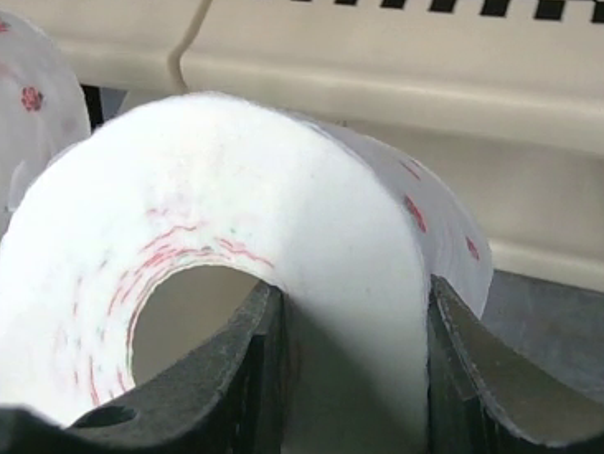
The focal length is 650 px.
distance camera the spot at pixel (317, 42)
A. 30.7 cm
B. 11.1 cm
C. 18.5 cm
D. 51.0 cm
=> A.
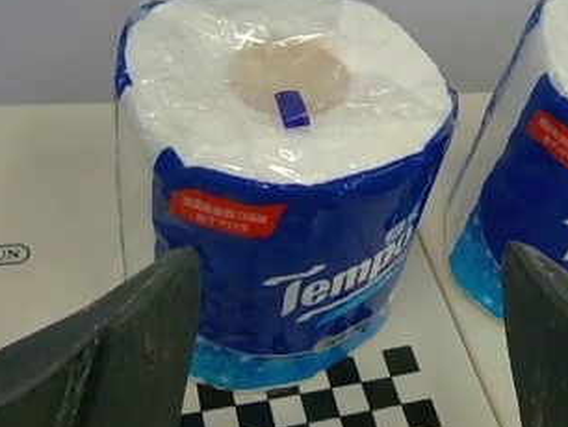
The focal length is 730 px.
distance camera the spot at pixel (30, 401)
A. 5.4 cm
B. 11.5 cm
C. 7.9 cm
D. 16.8 cm
=> C.
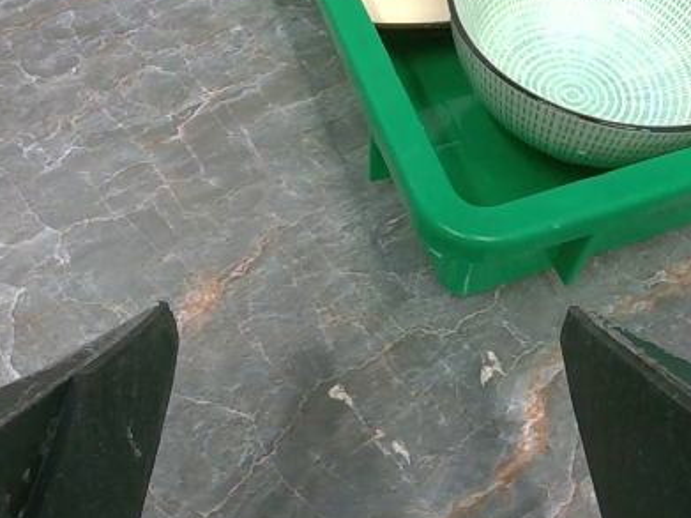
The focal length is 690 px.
distance camera the spot at pixel (322, 448)
A. 42.5 cm
B. 20.8 cm
=> B.
